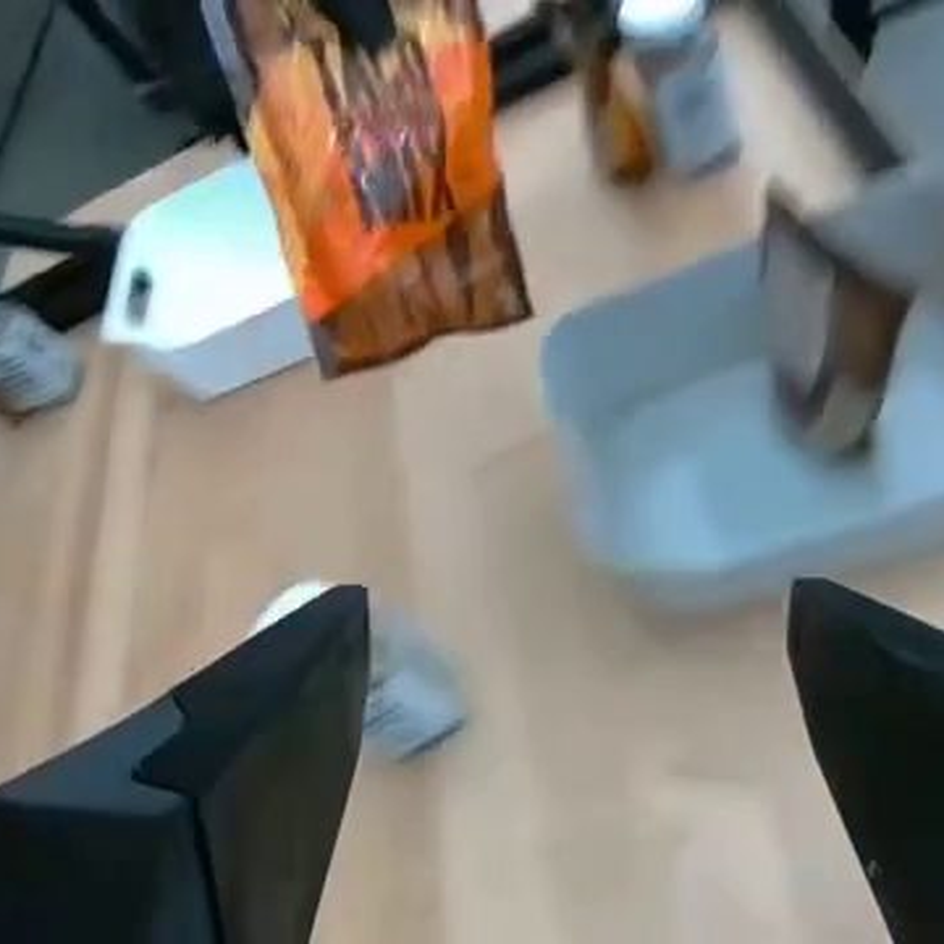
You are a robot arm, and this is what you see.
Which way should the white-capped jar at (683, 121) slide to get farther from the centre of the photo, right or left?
Right.

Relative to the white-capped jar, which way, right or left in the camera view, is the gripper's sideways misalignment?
Left.

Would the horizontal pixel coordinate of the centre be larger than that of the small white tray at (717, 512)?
No.

